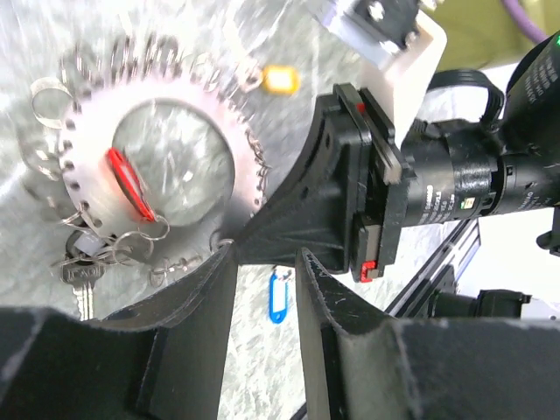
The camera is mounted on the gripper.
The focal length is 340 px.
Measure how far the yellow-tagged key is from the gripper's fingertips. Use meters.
0.215
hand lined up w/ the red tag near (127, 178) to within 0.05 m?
no
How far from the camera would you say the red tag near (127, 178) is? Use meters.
0.210
